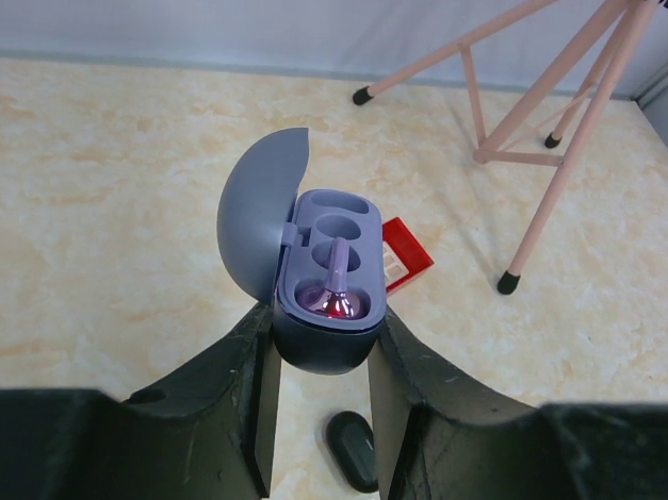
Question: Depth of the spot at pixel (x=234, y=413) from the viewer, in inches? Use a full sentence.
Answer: Relative to the camera, the spot at pixel (x=234, y=413) sits at a depth of 2.4 in.

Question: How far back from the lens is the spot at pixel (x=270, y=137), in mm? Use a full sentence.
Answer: Measured from the camera, the spot at pixel (x=270, y=137) is 125 mm away.

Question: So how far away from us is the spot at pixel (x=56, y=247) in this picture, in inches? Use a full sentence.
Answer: From the viewpoint of this photo, the spot at pixel (x=56, y=247) is 15.8 in away.

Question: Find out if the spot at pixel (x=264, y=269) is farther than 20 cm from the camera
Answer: nope

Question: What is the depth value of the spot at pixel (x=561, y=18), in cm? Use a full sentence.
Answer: Relative to the camera, the spot at pixel (x=561, y=18) sits at a depth of 67.7 cm.

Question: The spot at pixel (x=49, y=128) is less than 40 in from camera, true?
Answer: yep

